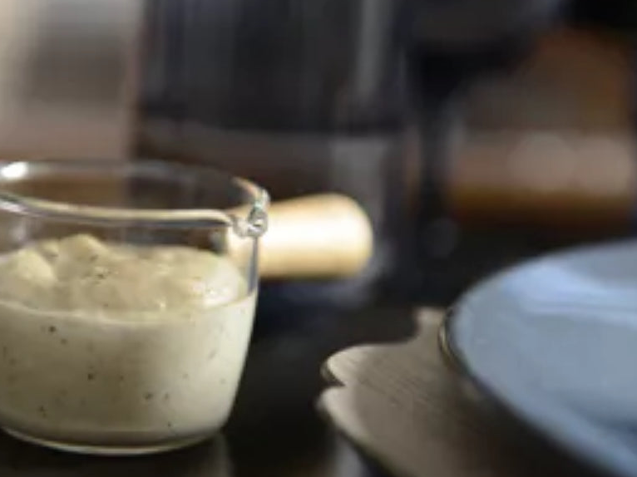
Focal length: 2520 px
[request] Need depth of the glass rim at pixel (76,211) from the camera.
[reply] 22.3 inches.
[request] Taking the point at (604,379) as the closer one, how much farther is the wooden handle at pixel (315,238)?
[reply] 4.5 inches.
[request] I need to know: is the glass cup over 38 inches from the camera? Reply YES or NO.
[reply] NO.
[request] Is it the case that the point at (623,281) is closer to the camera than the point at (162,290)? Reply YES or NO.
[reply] NO.
